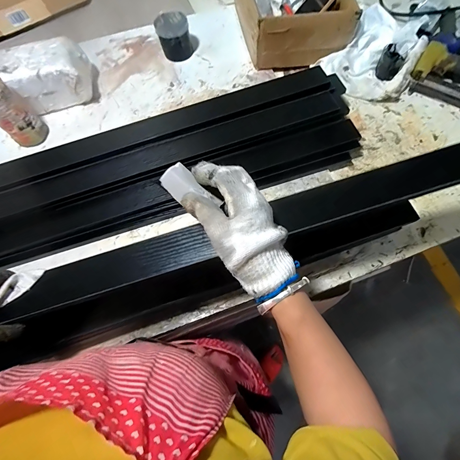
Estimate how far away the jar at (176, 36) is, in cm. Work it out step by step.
Edges: (167, 11), (180, 61)
True size ~ 13.4 cm
Size in pixels = sqrt((180 - 167)**2 + (61 - 11)**2) = 52 px
Focal length ~ 270 px
Distance = focal length * true size / size in pixels = 270 * 13.4 / 52 = 69.6 cm
